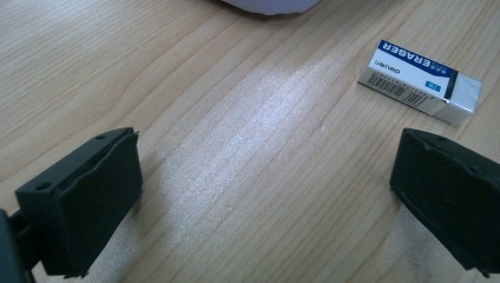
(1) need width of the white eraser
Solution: 0.8 inches.
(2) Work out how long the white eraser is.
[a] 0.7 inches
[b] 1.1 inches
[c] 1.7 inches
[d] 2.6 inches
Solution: [c] 1.7 inches
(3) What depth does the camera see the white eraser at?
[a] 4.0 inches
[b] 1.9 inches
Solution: [a] 4.0 inches
